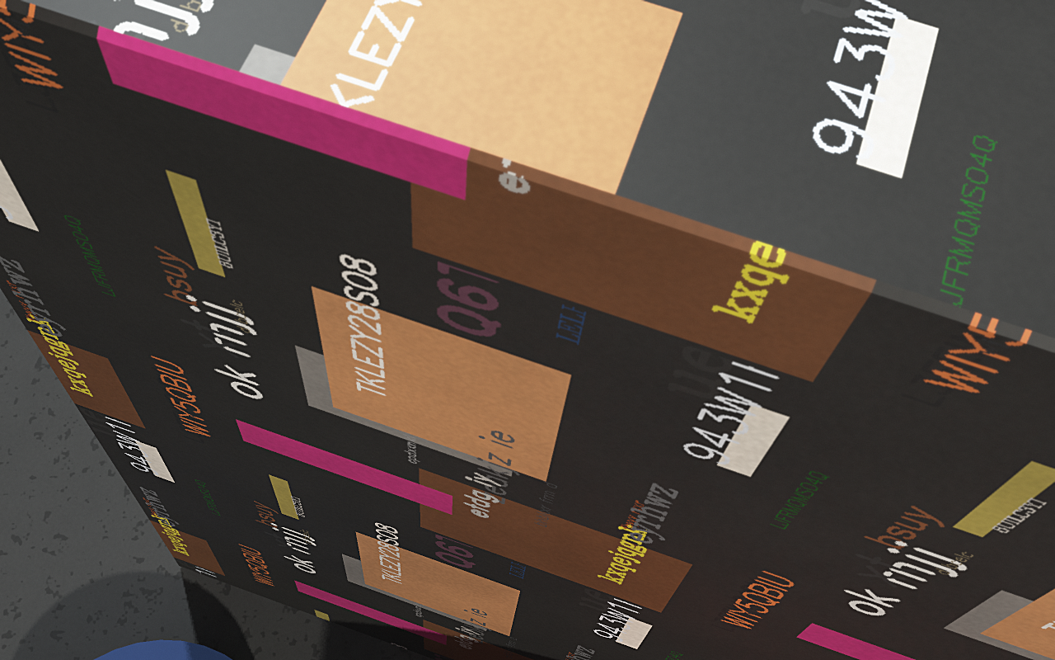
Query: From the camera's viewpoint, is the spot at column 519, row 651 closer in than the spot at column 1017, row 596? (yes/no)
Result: no
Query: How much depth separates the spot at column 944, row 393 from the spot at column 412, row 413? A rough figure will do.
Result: around 5 centimetres
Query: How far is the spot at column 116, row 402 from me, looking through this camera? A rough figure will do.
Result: around 20 centimetres
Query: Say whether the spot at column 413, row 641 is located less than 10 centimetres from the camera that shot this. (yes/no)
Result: no
